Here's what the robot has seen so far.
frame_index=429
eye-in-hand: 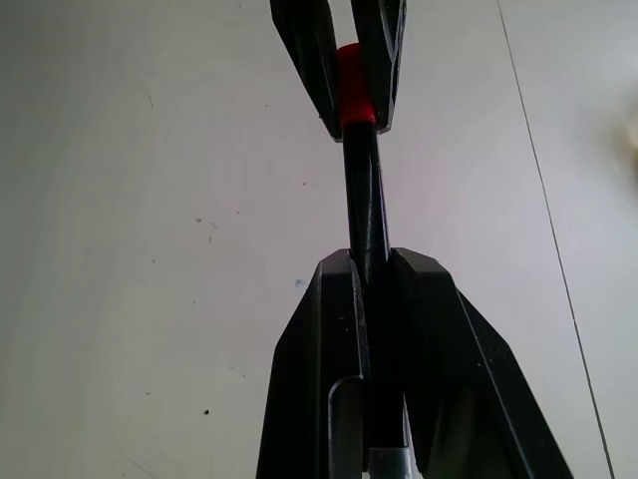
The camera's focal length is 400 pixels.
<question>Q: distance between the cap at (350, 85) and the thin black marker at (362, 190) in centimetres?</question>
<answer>3.0 cm.</answer>
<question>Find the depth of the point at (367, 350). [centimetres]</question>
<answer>6.4 cm.</answer>
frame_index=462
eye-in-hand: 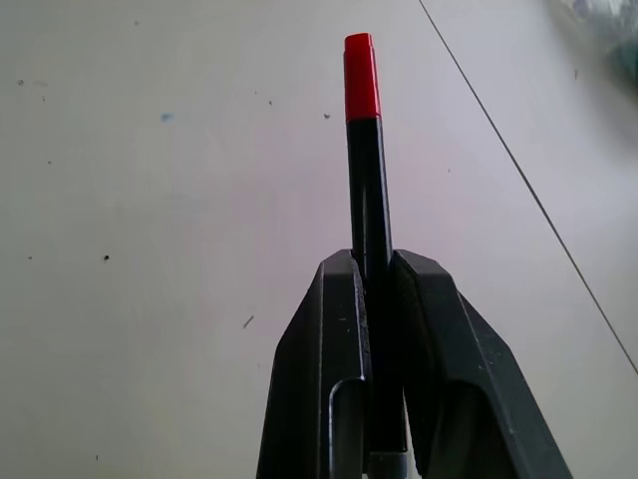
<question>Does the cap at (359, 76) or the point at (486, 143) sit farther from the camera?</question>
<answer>The point at (486, 143).</answer>
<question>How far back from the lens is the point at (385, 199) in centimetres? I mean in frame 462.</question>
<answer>9.6 cm.</answer>
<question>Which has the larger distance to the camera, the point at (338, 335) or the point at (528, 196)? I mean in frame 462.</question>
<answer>The point at (528, 196).</answer>
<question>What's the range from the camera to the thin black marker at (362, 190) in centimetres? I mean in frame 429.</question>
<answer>10.2 cm.</answer>
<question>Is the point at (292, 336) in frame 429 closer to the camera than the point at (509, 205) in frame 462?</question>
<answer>Yes.</answer>
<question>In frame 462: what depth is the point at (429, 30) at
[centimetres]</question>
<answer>29.4 cm.</answer>
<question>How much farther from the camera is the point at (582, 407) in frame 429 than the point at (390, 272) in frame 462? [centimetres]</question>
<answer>14.8 cm.</answer>
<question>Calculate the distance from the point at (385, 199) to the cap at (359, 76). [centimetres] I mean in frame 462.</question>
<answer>3.5 cm.</answer>
